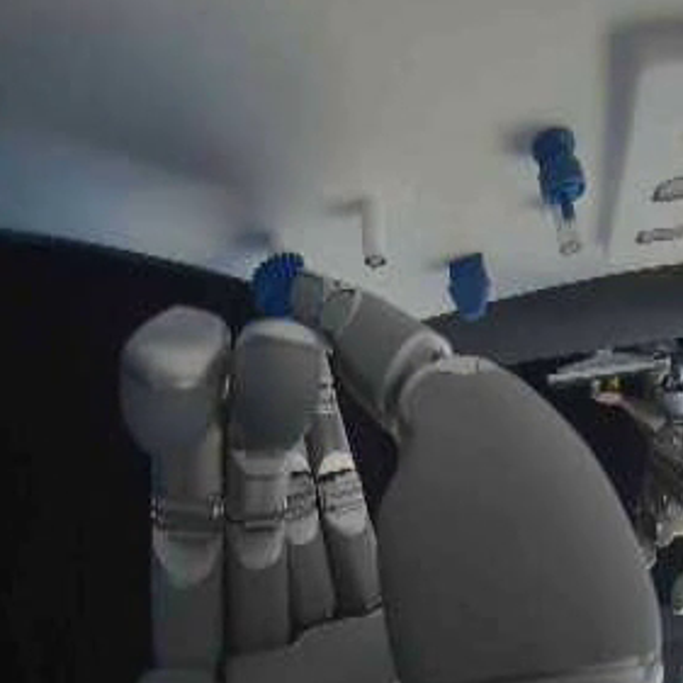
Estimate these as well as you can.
camera to the blue peg located at <555, 159> distance pls
Reply in plain English.
Answer: Estimated at 78 millimeters.
Quick check: how far is the blue peg located at <555, 159> from point <404, 108>? Reply in plain English.
Answer: My estimate is 45 millimeters.
Point <404, 108> vs point <679, 390>: is the first one nearer the camera? Return a boolean.
Answer: true
